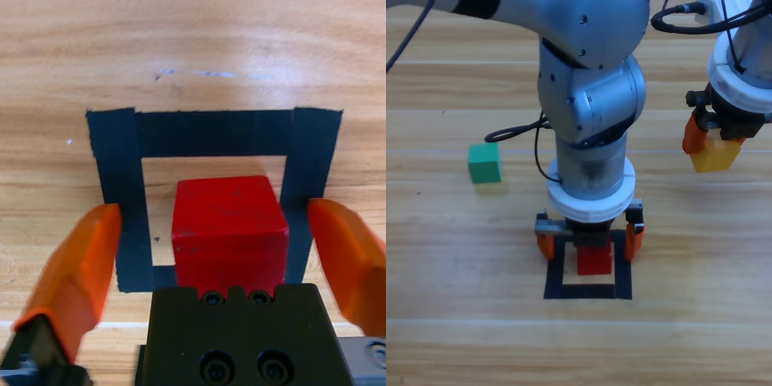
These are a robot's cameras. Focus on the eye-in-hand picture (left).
1. Okay, point [235, 308] versus the red cube at [229, 227]: which one's closer to the camera? Reply in plain English.
Pretty sure it's point [235, 308].
2. If I'm looking through this camera, how far away is point [41, 91]? Use centimeters. Reply in plain English.
About 12.3 cm from the camera.
3. What's the depth of point [275, 107] in this frame? Use centimeters. Reply in plain English.
Somewhere near 12.5 cm.
4. Work out how far point [365, 118] is from the camera's viewpoint. Use centimeters. Reply in plain English.
About 12.6 cm.
5. Tell me the distance from the viewpoint to point [82, 156]. Use centimeters. Reply in plain English.
Roughly 13.7 cm from the viewpoint.
6. How far away does point [245, 17] sit from the point where this was shot? Use centimeters. Reply in plain English.
Maybe 10.9 cm.
7. Estimate how far the red cube at [229, 227] lies from point [108, 68] in the physical scene. Use centimeters. Reply in plain English.
About 7.4 cm, straight-line.
8. Guess how far point [108, 68] is from the lens. Use centimeters. Reply in plain English.
11.9 cm, roughly.
